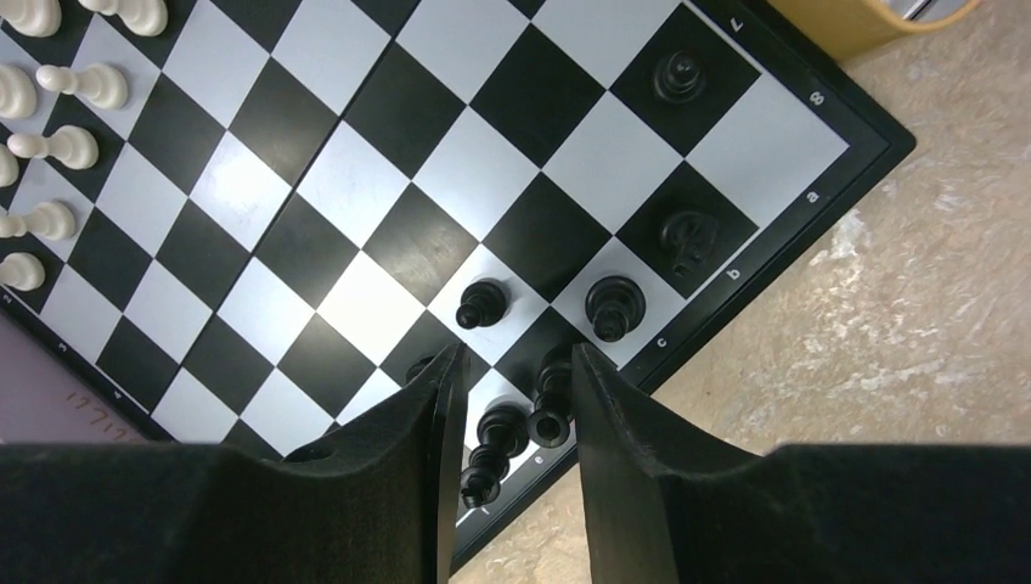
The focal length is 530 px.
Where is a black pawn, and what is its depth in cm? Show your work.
Pixel: (484, 298)
Opposite edges: (476, 326), (491, 281)
Apparent size = sqrt((491 - 476)^2 + (326 - 281)^2) = 47 px
Physical size: about 1.6 cm
Depth = focal length * physical size / apparent size = 530 * 1.6 / 47 = 18.0 cm
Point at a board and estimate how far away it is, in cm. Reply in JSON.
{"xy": [370, 152], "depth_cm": 17.9}
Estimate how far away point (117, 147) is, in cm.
19.8
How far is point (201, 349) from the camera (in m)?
0.213
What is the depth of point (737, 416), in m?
0.193
